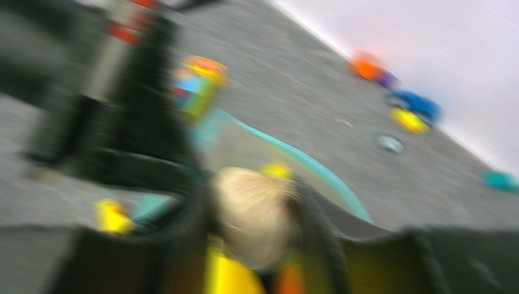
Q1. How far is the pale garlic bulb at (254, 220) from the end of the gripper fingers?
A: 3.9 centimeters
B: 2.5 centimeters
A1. A

